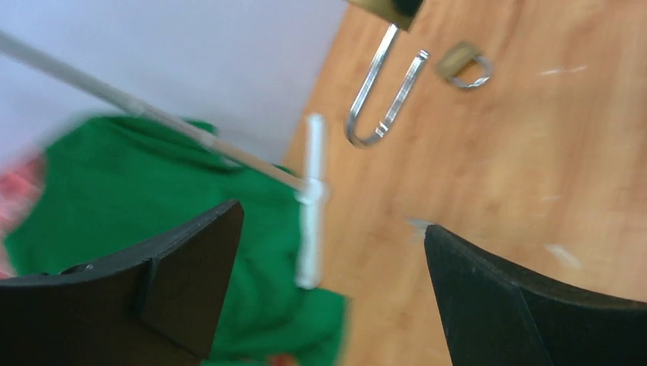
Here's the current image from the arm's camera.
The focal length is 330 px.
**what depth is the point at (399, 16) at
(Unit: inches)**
7.4

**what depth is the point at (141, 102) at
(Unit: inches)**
16.6

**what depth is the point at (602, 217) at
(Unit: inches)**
14.5

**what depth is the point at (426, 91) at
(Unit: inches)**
23.3

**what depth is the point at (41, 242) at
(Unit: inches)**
13.7

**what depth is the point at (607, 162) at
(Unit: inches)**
15.1

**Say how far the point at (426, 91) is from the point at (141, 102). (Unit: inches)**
17.9

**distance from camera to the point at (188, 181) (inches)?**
21.8

